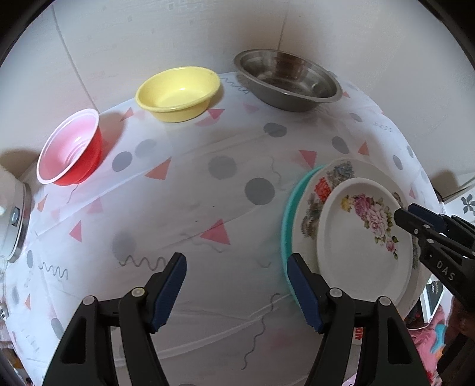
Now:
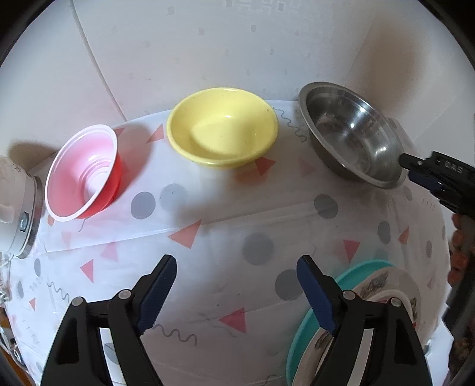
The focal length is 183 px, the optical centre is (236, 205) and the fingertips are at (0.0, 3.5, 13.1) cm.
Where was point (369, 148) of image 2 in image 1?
[305, 88]
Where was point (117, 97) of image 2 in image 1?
[91, 93]
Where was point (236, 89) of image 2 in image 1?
[184, 67]
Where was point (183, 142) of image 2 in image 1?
[149, 105]
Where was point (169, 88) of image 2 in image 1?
[133, 80]
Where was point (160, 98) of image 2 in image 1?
[125, 90]
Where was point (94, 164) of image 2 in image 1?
[77, 147]
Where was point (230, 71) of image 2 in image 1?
[179, 57]
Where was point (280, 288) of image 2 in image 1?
[250, 195]
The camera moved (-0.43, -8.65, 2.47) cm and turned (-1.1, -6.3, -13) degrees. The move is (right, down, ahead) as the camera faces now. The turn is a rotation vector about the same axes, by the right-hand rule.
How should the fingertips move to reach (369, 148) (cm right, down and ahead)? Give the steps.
In image 1: (305, 88)
Lens distortion: too large to triangulate
Depth ≈ 20.8 cm
Right of the camera ≈ 19.8 cm
Down from the camera ≈ -8.6 cm
From the fingertips = (right, down, depth) − fingertips = (19.8, -8.6, 20.8) − (0.0, 3.5, 13.1) = (19.8, -12.1, 7.7) cm
Between the fingers? no
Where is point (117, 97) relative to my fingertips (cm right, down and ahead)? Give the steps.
In image 1: (91, 93)
Lens distortion: too large to triangulate
Depth ≈ 18.9 cm
Right of the camera ≈ -17.3 cm
Down from the camera ≈ -15.8 cm
From the fingertips = (right, down, depth) − fingertips = (-17.3, -15.8, 18.9) − (0.0, 3.5, 13.1) = (-17.3, -19.3, 5.8) cm
Between the fingers? no
